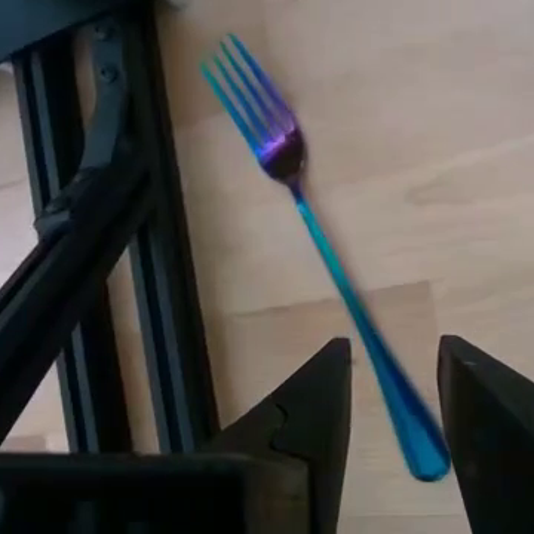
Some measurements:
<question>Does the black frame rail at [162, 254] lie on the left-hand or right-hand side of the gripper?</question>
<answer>The black frame rail at [162, 254]? left.</answer>
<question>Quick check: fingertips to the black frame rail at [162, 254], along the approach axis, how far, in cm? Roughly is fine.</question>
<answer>Around 11 centimetres to go.</answer>
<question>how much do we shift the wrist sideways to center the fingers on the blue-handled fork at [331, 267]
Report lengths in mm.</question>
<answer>13 millimetres to the left.</answer>
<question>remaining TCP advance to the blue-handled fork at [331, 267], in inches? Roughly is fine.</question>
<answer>Around 4 inches forward.</answer>
